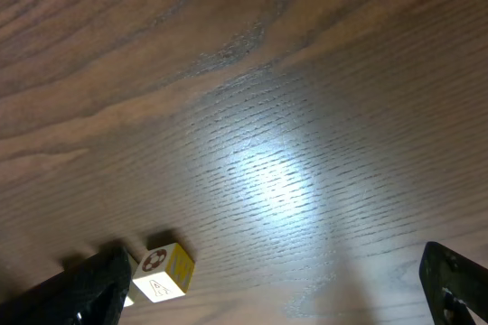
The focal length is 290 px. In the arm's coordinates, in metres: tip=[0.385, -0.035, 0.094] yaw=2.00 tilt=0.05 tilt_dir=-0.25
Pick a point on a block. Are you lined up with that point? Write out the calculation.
Block: pixel (162, 276)
Where the gripper would land: (275, 141)
Offset right in the picture ≈ -0.081 m
Offset up in the picture ≈ -0.098 m
Picture right, in the arm's axes = (cos(yaw), sin(yaw)) = (cos(2.00), sin(2.00)) = (-0.416, 0.909)
Picture up, in the arm's axes = (-sin(yaw), cos(yaw)) = (-0.909, -0.416)
Move = offset right * picture right + offset up * picture up = -0.081 * (-0.416, 0.909) + (-0.098) * (-0.909, -0.416) = (0.123, -0.033) m
New position = tip + move = (0.385, -0.035) + (0.123, -0.033) = (0.508, -0.068) m
Length of the move = sqrt(0.123^2 + (-0.033)^2) = 0.127 m
Lined up (within 0.02 m)? 0.127 >= 0.02, so no
